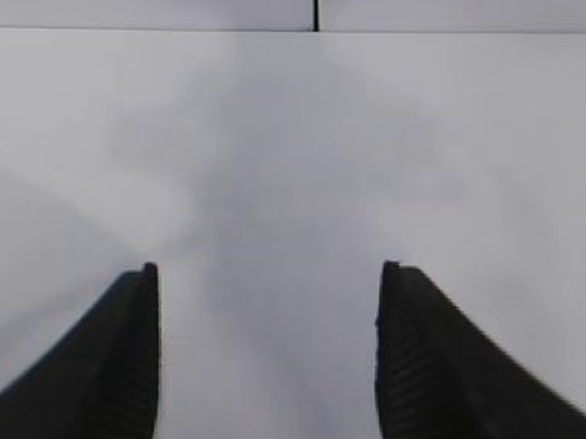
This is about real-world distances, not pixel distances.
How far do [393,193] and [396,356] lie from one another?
26.7cm

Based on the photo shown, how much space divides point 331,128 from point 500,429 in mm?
325

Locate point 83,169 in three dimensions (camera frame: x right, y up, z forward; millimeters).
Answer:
(-113, 27, 398)

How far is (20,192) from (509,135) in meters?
0.259

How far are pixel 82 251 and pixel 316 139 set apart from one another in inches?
5.27

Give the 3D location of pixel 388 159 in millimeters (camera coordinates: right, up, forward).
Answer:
(49, 31, 381)

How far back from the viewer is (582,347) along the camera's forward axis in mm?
327

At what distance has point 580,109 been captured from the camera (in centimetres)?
38.3

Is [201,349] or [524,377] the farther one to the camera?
[201,349]

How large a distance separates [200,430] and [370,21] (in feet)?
0.788

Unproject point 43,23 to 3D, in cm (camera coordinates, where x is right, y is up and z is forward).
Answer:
(-15.7, 12.3, 45.4)

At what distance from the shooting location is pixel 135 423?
103mm

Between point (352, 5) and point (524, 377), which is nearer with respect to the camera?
point (524, 377)

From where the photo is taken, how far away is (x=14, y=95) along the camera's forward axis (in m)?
0.430

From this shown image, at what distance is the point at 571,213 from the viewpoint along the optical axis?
357 millimetres

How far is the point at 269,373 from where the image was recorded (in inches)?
13.14

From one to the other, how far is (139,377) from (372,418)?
23.1cm

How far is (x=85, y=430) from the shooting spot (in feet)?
0.260

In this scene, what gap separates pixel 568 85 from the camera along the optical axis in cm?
39.1

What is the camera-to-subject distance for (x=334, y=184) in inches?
14.86
